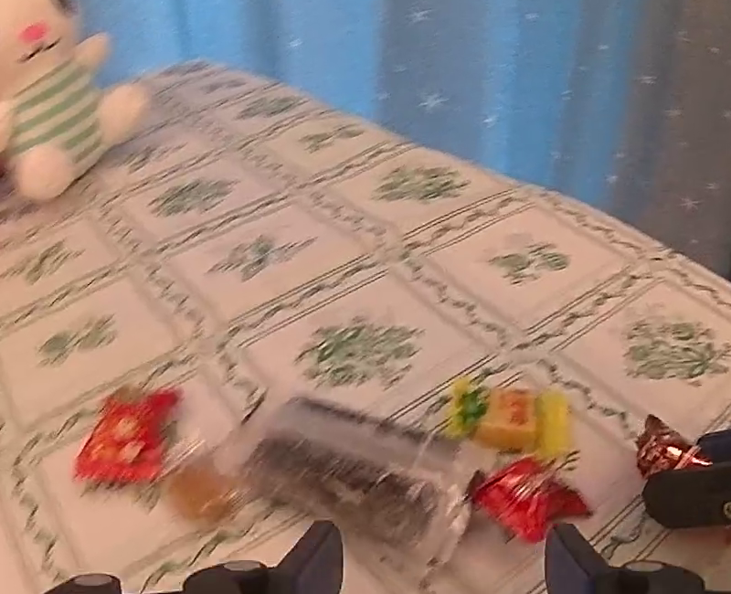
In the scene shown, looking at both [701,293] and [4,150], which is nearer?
[701,293]

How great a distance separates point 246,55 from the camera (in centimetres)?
72.7

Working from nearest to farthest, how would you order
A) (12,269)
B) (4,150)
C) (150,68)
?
(12,269)
(4,150)
(150,68)

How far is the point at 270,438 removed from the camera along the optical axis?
0.760 ft

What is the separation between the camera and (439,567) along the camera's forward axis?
20.5 cm

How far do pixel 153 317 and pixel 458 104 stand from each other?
60.5 centimetres

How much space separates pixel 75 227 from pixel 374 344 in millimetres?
217

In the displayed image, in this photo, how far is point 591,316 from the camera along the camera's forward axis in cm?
29.9

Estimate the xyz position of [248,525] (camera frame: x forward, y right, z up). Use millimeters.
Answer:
(224, -42, -77)

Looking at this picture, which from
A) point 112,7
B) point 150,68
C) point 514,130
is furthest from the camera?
point 514,130

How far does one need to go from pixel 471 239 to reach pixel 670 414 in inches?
5.65

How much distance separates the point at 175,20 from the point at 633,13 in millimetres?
646

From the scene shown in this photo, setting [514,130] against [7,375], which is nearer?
[7,375]

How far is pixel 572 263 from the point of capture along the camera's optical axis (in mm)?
332

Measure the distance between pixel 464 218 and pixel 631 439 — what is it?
163 millimetres

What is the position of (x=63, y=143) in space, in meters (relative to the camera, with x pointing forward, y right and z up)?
(0.411, -0.199, 0.103)

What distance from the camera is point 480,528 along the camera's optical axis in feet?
0.711

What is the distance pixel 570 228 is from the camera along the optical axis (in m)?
0.359

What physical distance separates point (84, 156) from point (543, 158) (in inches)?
29.10

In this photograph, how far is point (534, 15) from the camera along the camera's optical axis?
32.62 inches

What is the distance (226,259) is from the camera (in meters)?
0.347

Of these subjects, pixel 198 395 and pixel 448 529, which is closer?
pixel 448 529

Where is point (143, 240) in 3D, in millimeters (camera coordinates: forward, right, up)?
(370, -125, 33)
